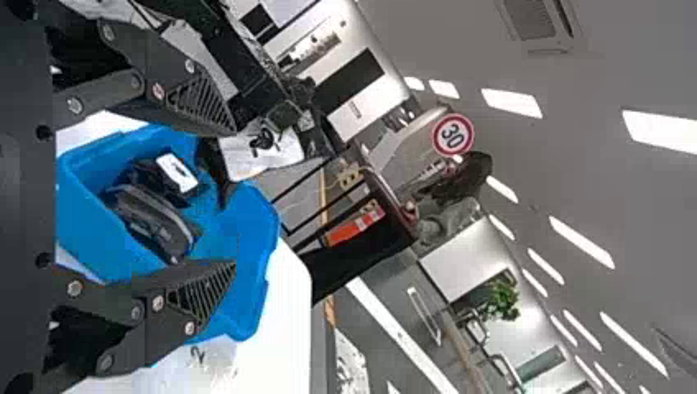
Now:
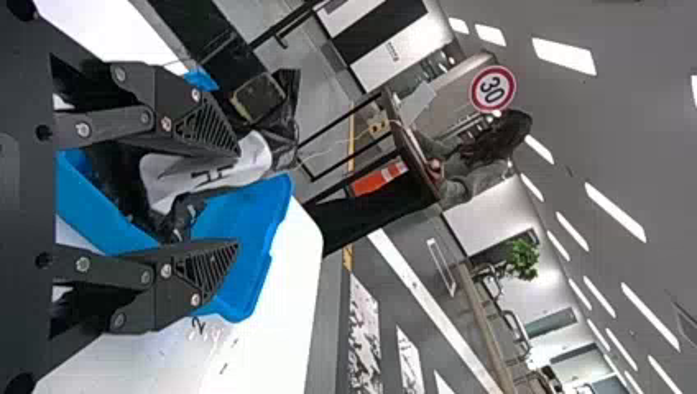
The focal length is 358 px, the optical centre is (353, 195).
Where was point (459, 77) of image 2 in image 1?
[419, 129]
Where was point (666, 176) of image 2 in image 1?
[620, 203]
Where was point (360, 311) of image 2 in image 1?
[348, 367]
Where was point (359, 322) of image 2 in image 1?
[347, 379]
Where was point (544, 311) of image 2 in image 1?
[533, 352]
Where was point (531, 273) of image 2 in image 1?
[513, 313]
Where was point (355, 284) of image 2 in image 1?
[340, 339]
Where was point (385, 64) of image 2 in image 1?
[349, 122]
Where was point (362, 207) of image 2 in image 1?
[344, 250]
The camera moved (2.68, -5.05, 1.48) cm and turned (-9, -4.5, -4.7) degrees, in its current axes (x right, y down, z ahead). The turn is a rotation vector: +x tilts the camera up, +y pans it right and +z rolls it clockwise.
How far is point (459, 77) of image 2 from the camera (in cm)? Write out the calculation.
Match in image 1: (419, 129)
Lens distortion: small
Corrected for the turn = (419, 129) rotated by (9, 4.5, 4.7) degrees = (460, 74)
Disparity in y = 74 - 77 = -3 px, too small to triangulate
Estimated depth ≈ 488.8 cm
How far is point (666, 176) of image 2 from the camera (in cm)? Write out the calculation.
Match in image 1: (620, 203)
Lens distortion: small
Corrected for the turn = (620, 203) rotated by (9, 4.5, 4.7) degrees = (669, 170)
Disparity in y = 170 - 176 = -6 px, too small to triangulate
Estimated depth ≈ 314.4 cm
